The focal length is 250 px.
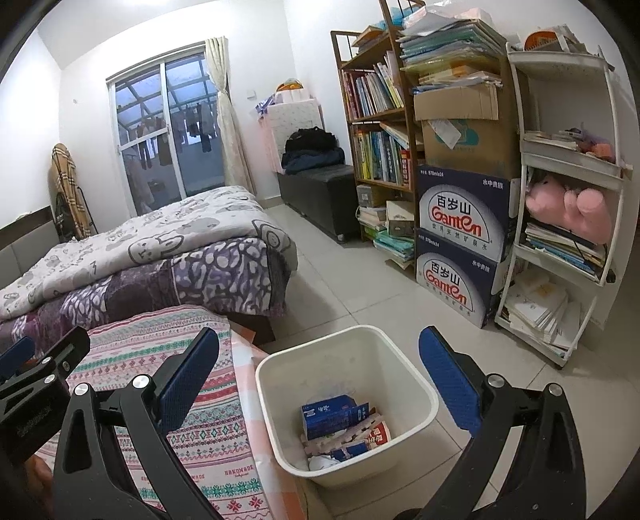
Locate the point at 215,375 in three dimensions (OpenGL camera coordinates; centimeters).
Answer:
(-17.7, -19.3, -35.8)

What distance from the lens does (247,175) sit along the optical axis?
236.0 centimetres

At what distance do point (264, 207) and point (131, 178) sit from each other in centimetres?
164.0

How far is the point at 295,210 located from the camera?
2.257m

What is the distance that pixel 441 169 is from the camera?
66.6 cm

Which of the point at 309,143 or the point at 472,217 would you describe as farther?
the point at 309,143

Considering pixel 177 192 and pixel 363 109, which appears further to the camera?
pixel 177 192

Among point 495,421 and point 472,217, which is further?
point 472,217

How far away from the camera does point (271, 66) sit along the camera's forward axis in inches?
79.50

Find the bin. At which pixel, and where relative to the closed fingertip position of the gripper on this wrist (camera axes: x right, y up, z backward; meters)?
[404, 360], offset (0.127, -0.114, -0.209)

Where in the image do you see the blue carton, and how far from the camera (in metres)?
[332,416], 0.435 metres

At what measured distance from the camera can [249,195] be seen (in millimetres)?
1329

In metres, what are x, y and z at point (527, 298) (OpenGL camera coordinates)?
(0.637, -0.113, -0.552)

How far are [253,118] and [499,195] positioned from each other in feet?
8.027

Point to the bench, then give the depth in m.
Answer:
(208, 432), 0.259 m

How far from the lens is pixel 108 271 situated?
23.44 inches

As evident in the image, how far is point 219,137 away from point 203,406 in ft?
8.791

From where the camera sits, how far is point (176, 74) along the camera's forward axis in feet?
5.798

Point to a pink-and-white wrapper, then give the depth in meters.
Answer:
(352, 438), 0.410 meters

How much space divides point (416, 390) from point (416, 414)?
0.179ft

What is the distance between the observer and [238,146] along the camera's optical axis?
2.217 metres
